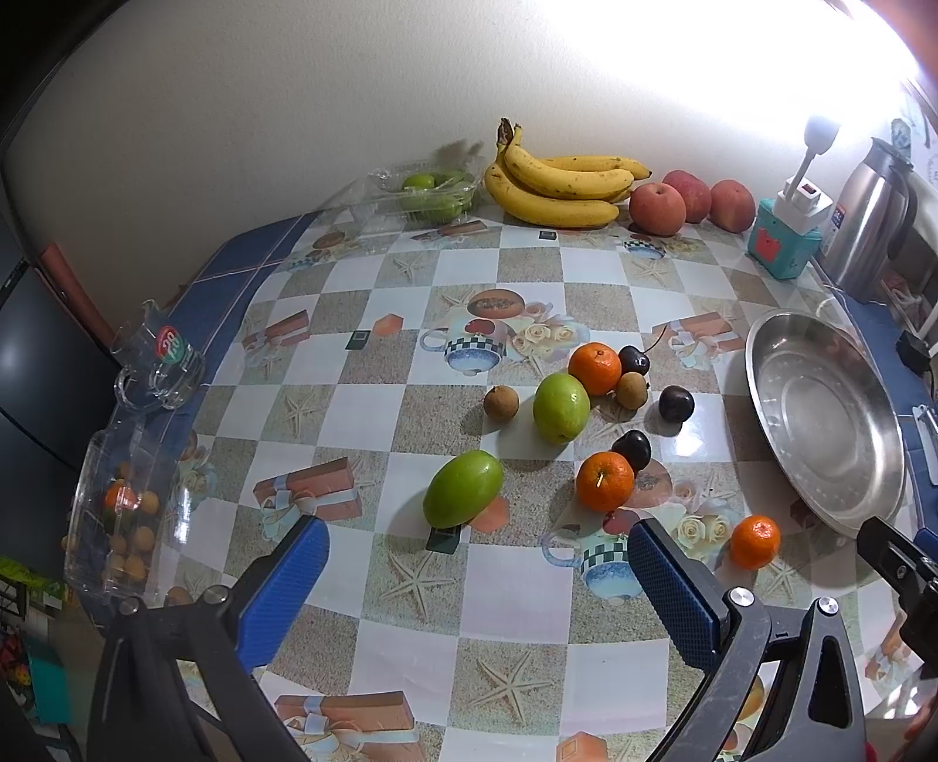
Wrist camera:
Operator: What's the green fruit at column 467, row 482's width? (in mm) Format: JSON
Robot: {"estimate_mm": 35}
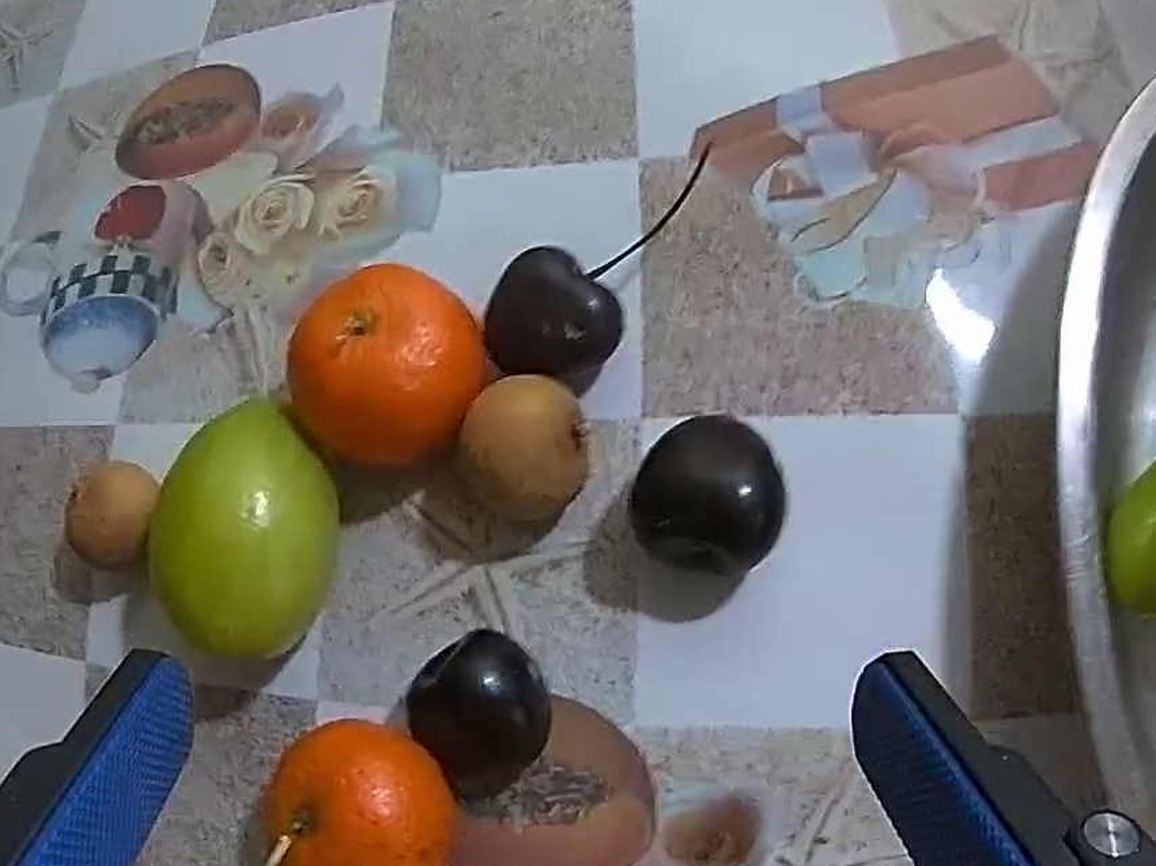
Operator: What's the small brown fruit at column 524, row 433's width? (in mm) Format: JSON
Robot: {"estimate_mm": 24}
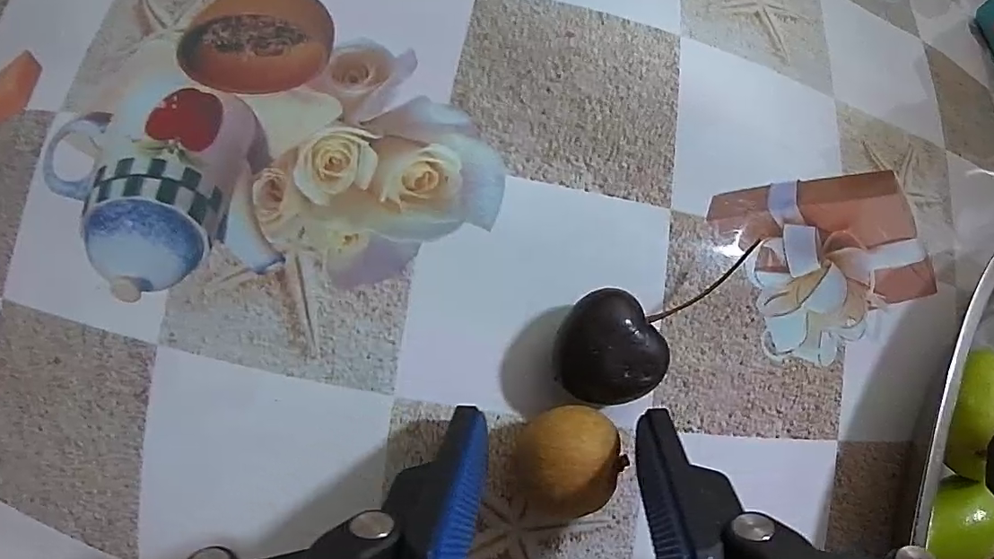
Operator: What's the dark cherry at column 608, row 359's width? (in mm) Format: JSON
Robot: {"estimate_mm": 25}
